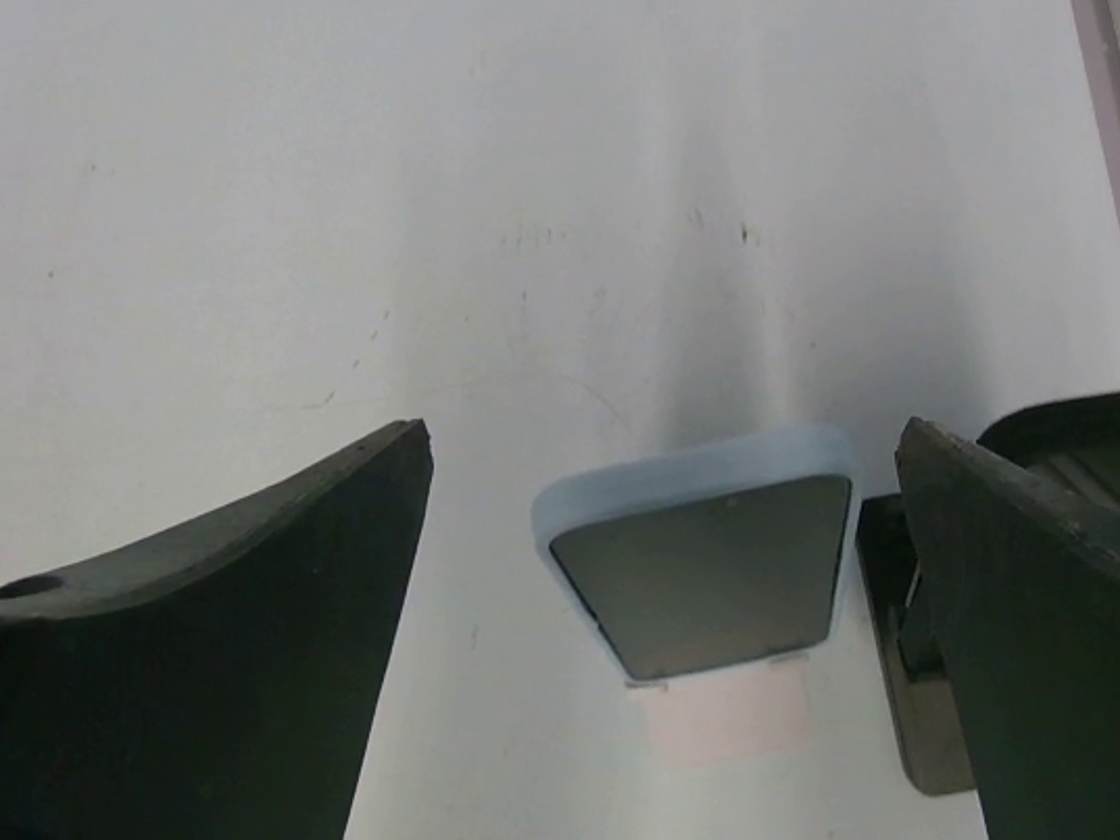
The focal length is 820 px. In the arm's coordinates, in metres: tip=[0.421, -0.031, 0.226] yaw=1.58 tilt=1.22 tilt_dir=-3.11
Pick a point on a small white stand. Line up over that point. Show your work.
Small white stand: at (726, 732)
Going straight down, the gripper lands at: (670, 462)
Offset right in the image ≈ 0.009 m
Offset up in the image ≈ -0.073 m
Image right, in the arm's axes = (cos(yaw), sin(yaw)) = (cos(1.58), sin(1.58)) = (-0.009, 1.000)
Image up, in the arm's axes = (-sin(yaw), cos(yaw)) = (-1.000, -0.009)
Move = offset right × image right + offset up × image up = 0.009 × (-0.009, 1.000) + (-0.073) × (-1.000, -0.009) = (0.073, 0.010) m
New position = tip + move = (0.421, -0.031) + (0.073, 0.010) = (0.494, -0.021) m
Length of the move = √(0.073² + 0.010²) = 0.074 m
Lined up before the move (within 0.02 m)? 0.074 ≥ 0.02, so no
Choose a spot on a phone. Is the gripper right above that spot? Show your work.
Phone: at (708, 559)
Going straight down, the gripper lands at: (670, 462)
Offset right in the image ≈ 0.007 m
Offset up in the image ≈ -0.017 m
Image right, in the arm's axes = (cos(yaw), sin(yaw)) = (cos(1.58), sin(1.58)) = (-0.009, 1.000)
Image up, in the arm's axes = (-sin(yaw), cos(yaw)) = (-1.000, -0.009)
Move = offset right × image right + offset up × image up = 0.007 × (-0.009, 1.000) + (-0.017) × (-1.000, -0.009) = (0.017, 0.007) m
New position = tip + move = (0.421, -0.031) + (0.017, 0.007) = (0.438, -0.024) m
Length of the move = √(0.017² + 0.007²) = 0.018 m
Lined up (within 0.02 m)? 0.018 < 0.02, so yes
